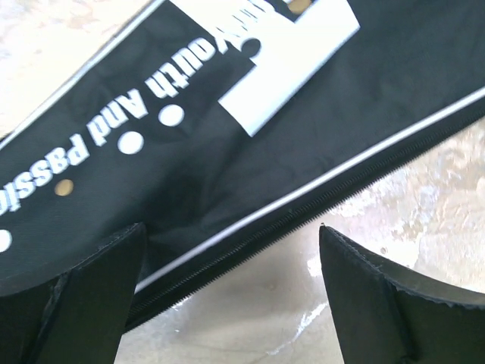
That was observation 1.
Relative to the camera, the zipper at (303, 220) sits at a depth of 6.5 inches.
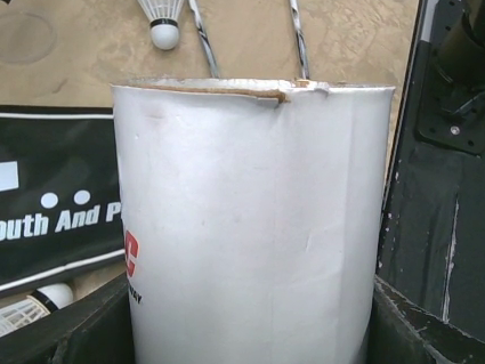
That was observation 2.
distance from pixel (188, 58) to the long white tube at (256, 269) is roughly 15.4 inches
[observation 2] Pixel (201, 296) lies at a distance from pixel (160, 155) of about 1.1 inches.
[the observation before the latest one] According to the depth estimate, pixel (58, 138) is 6.6 inches from the camera.
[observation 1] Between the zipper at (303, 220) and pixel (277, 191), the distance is 0.8 inches.
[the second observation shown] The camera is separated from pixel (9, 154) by 14.4 inches.
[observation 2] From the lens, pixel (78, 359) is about 3.4 inches away.
